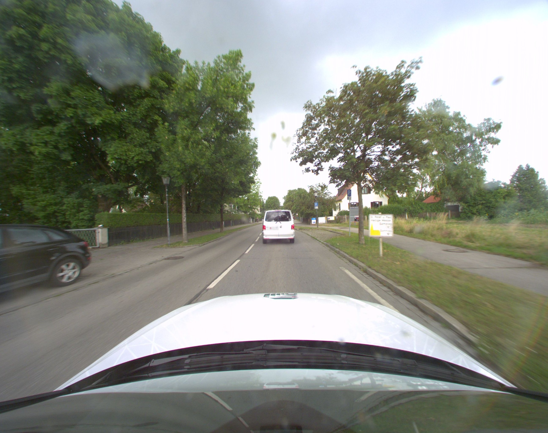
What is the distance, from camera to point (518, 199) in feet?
90.2

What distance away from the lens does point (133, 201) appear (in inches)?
772

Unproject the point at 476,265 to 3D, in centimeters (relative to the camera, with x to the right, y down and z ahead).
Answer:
(572, 143, 590)

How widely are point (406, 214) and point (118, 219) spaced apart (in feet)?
110

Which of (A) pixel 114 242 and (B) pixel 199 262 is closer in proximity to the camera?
(B) pixel 199 262

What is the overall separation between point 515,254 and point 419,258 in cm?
321

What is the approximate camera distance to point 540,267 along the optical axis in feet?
18.3

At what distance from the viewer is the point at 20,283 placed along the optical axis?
4.20 metres

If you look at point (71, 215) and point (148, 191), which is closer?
point (71, 215)

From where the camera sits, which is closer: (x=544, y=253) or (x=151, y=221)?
(x=544, y=253)

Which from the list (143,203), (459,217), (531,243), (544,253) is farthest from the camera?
(459,217)

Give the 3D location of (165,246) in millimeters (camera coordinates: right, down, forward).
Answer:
(-6562, 1822, 12015)

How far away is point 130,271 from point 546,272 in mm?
11538

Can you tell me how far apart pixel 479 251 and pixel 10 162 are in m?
25.3

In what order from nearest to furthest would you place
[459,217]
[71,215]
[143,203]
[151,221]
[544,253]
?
1. [544,253]
2. [71,215]
3. [151,221]
4. [143,203]
5. [459,217]

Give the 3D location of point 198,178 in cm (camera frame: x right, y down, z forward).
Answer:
(-797, -367, 2059)

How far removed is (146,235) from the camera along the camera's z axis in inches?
604

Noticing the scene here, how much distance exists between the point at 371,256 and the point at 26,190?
1793cm

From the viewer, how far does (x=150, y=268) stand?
6.88 m

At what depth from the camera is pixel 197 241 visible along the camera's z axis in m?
14.0

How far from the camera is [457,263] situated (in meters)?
6.11

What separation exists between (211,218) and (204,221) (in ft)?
7.32

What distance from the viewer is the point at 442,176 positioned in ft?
87.8
